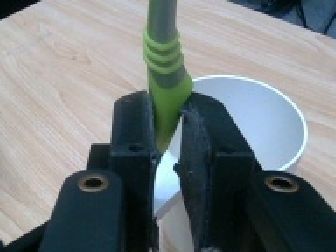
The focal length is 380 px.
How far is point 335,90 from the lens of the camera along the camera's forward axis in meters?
0.360

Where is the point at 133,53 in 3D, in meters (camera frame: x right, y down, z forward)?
(-0.038, -0.079, 0.406)

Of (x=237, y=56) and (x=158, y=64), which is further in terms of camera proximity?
(x=237, y=56)

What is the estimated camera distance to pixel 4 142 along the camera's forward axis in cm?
31.9

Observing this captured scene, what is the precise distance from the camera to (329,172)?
0.971ft

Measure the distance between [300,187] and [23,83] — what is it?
35.0 cm

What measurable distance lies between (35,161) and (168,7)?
248 millimetres

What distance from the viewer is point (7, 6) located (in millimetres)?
1039

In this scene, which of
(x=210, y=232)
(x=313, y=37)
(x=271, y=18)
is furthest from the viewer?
(x=271, y=18)

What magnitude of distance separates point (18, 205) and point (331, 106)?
10.74 inches

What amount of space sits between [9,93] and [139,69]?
133 mm

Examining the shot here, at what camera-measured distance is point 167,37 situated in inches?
3.60

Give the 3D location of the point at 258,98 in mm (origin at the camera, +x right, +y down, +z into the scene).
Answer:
(50, -16, 222)

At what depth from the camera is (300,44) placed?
1.347 feet

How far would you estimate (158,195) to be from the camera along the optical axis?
0.164m

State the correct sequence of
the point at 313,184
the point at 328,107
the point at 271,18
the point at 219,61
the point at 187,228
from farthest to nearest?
1. the point at 271,18
2. the point at 219,61
3. the point at 328,107
4. the point at 313,184
5. the point at 187,228

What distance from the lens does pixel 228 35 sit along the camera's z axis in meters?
0.426

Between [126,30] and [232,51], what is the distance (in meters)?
0.123

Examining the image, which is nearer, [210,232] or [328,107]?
[210,232]

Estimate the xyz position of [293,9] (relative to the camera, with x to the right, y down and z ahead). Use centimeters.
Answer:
(51.3, -48.4, 161.6)

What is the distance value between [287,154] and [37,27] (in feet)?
1.167

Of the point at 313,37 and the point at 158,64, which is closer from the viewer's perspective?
the point at 158,64

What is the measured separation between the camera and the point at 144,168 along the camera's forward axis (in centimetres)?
7.8
